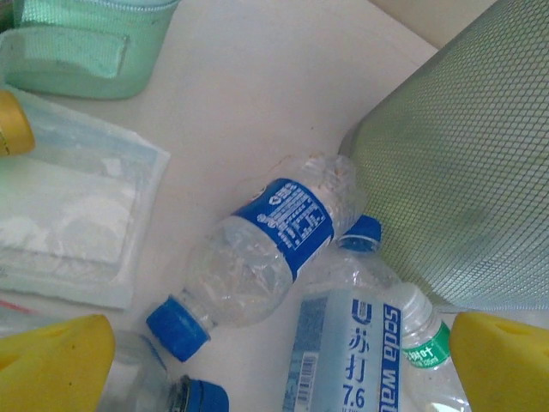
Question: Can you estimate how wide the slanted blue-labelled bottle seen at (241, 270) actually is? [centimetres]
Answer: 5.2

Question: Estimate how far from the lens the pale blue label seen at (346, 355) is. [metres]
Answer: 0.184

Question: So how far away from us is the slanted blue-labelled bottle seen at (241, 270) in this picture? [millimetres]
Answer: 173

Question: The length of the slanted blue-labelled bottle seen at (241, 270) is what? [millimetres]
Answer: 154

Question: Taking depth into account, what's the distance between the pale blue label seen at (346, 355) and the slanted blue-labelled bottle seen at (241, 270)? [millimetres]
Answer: 75

